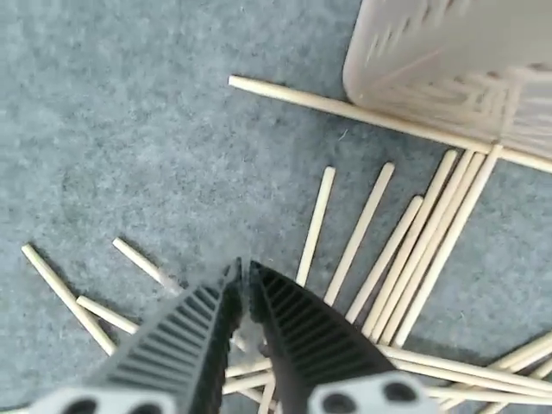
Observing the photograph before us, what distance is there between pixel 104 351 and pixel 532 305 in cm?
26.1

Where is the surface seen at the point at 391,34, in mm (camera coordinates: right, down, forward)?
(46, -69, 155)

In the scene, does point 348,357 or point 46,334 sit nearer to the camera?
point 348,357

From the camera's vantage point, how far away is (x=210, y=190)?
210mm

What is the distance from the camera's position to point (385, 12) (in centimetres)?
16.8

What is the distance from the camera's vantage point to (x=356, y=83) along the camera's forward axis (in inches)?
7.67

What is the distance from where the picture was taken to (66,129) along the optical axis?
197 mm

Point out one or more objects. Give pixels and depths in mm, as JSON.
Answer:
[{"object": "basket", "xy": [466, 60], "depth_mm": 99}]

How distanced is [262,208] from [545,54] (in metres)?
0.155

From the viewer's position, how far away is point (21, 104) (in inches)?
7.57

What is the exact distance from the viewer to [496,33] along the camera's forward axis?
8.5cm

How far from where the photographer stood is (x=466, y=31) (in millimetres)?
97

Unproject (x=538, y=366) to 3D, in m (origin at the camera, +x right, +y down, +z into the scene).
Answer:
(0.172, 0.103, 0.252)

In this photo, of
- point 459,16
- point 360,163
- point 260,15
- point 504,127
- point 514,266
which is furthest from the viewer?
point 514,266

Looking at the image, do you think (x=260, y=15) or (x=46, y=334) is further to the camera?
(x=46, y=334)

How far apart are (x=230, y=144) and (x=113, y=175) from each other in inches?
2.49

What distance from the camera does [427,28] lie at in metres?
0.119

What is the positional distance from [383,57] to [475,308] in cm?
16.8
